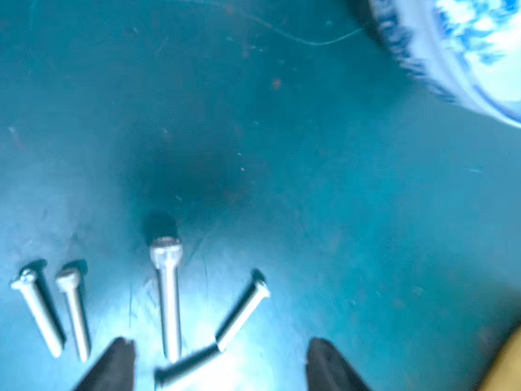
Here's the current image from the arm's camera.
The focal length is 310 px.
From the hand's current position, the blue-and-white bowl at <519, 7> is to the right.
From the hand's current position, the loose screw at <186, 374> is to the left.
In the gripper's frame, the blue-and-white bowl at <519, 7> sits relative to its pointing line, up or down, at 9.0 cm up.
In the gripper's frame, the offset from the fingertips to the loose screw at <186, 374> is 1.5 cm left, 4.2 cm down and 2.2 cm forward.
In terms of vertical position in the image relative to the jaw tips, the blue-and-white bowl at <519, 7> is further up.
